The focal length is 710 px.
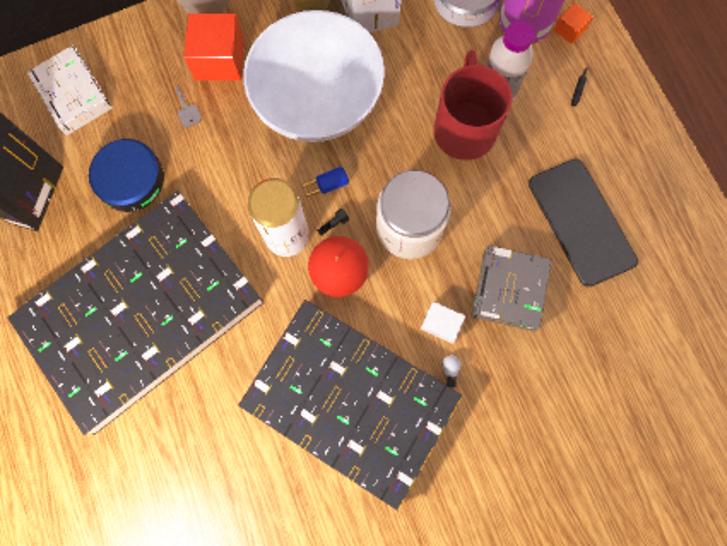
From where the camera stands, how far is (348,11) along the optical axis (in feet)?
2.89

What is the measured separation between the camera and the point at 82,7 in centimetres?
119.0

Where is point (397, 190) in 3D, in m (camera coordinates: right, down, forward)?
(0.036, -0.087, 0.751)

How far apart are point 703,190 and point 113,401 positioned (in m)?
0.71

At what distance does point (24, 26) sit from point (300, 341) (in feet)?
2.67

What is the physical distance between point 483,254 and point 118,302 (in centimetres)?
42.3

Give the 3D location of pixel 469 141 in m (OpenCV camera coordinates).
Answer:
(0.119, -0.149, 0.808)

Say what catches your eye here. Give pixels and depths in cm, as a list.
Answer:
- box [69, 89]: 86.1 cm
- cube [573, 23]: 87.0 cm

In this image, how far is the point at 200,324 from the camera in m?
0.79

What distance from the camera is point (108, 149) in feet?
2.73

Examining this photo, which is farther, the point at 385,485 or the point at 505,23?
the point at 505,23

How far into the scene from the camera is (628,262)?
828 mm

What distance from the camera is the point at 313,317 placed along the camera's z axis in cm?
79.1

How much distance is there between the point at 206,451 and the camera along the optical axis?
0.79m

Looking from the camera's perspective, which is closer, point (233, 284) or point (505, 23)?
point (233, 284)

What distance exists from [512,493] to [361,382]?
0.649ft

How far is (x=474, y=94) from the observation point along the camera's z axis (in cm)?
85.4
